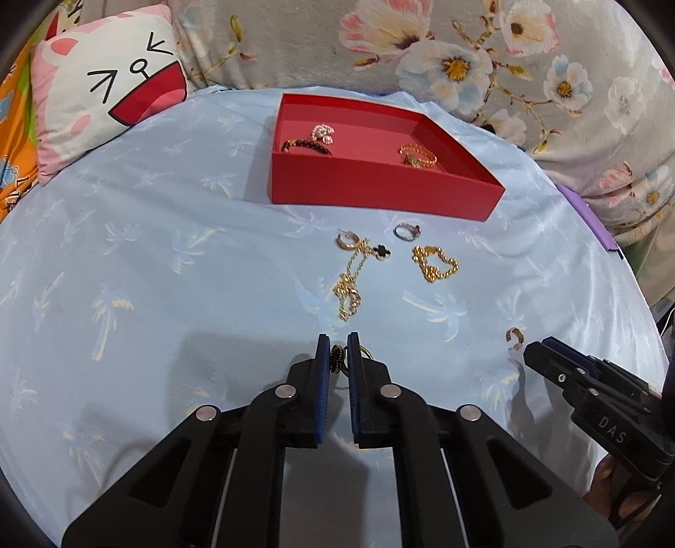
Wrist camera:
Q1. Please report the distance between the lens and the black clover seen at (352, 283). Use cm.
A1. 17.4 centimeters.

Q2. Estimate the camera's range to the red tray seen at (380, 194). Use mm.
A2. 222 millimeters.

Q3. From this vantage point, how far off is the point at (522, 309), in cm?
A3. 18.8 centimeters.

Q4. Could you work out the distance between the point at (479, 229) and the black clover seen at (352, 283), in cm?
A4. 17.4 centimeters.

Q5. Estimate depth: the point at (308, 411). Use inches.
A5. 2.6 inches.

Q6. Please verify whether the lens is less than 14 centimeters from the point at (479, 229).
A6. No.

